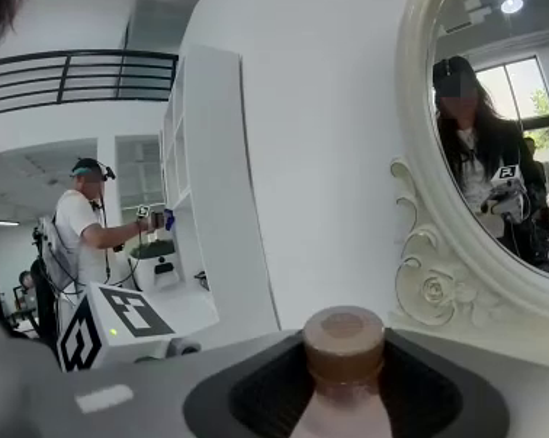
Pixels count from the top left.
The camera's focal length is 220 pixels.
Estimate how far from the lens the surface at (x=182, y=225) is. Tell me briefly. The depth of the surface at (x=182, y=225) is 142.6 cm.
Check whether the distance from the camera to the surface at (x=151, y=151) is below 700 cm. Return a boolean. true
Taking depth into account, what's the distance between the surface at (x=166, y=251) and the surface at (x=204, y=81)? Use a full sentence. From the surface at (x=166, y=251) to the surface at (x=204, y=81) it is 151.9 cm.
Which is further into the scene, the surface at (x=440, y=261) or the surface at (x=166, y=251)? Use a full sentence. Of the surface at (x=440, y=261) and the surface at (x=166, y=251), the one sitting further away is the surface at (x=166, y=251).
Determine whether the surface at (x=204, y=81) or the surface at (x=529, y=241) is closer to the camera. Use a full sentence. Out of the surface at (x=204, y=81) and the surface at (x=529, y=241), closest to the camera is the surface at (x=529, y=241).
